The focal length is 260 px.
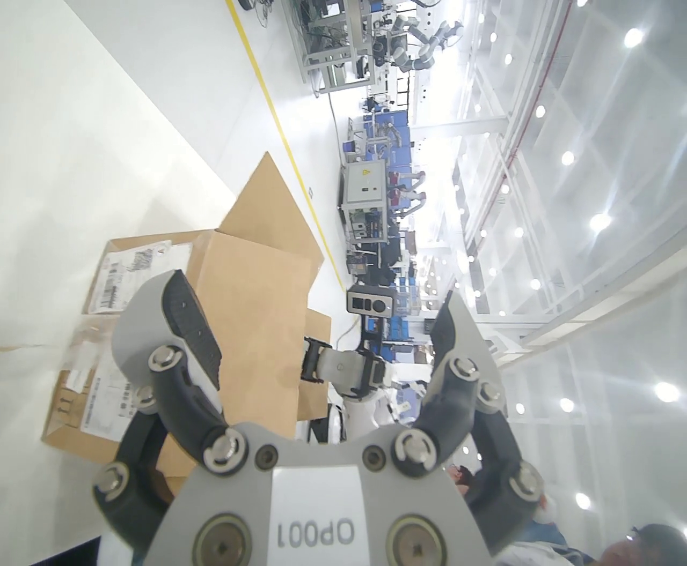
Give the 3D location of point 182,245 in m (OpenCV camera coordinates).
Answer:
(-0.165, -0.038, 0.291)

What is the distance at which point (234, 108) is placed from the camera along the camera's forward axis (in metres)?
1.634

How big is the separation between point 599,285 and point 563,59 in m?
4.198

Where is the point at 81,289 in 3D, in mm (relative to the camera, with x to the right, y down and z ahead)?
(-285, 12, 284)

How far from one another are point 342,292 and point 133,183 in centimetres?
487.6

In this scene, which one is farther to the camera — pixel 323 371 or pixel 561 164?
pixel 561 164

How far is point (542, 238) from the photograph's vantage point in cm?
492.7

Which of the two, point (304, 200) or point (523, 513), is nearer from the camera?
point (523, 513)

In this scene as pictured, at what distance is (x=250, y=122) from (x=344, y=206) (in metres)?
3.075

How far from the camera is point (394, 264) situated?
620.8 cm

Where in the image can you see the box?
[258,322]

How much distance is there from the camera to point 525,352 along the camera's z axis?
545.4 cm

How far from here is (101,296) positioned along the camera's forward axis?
0.967 feet

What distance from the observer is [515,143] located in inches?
225.50

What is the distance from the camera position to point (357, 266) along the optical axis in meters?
5.970

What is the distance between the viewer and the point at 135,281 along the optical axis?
11.34 inches

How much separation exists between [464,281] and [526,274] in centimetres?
139.4
